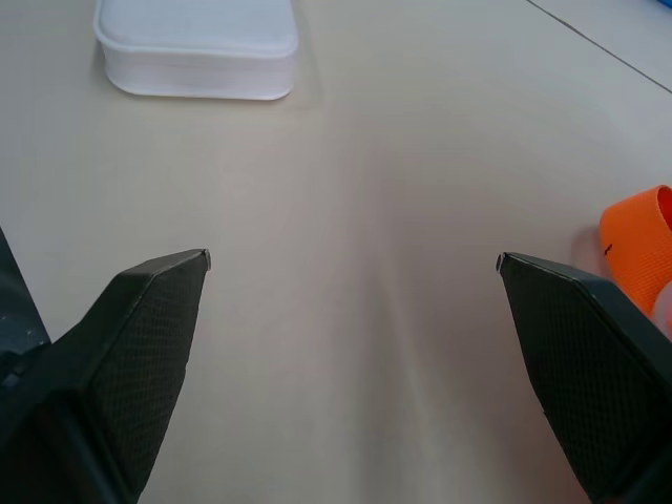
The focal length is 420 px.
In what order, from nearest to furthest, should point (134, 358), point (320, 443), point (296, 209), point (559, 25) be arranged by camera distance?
point (134, 358) → point (320, 443) → point (296, 209) → point (559, 25)

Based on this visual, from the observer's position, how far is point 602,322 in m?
0.064

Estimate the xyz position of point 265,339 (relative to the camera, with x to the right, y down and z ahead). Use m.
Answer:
(-0.020, 0.027, 0.128)

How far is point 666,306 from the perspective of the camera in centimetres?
13.6

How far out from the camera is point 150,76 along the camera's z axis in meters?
0.165

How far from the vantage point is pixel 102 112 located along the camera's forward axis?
0.546 ft

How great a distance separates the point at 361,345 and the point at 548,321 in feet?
0.221

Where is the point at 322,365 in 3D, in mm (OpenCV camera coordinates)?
(-2, 35, 128)

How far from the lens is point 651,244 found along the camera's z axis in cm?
14.6

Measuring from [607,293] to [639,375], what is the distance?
1.6 centimetres

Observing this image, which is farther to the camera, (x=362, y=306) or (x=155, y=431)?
(x=362, y=306)

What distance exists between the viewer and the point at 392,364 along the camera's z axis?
13.3 cm

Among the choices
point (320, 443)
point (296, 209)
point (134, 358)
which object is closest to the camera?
point (134, 358)

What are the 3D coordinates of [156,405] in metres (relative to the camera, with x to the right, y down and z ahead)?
(-0.030, 0.026, 0.070)

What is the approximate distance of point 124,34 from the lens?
0.499 ft

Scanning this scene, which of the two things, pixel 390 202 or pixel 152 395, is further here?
pixel 390 202

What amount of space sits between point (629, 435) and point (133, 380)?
0.073 m

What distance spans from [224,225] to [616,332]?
0.121 meters

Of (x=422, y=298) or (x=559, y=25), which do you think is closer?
(x=422, y=298)

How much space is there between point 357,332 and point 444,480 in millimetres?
50

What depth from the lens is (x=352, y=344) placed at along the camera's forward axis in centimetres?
13.4

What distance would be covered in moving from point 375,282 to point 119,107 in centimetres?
12.7

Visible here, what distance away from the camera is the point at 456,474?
0.391 ft
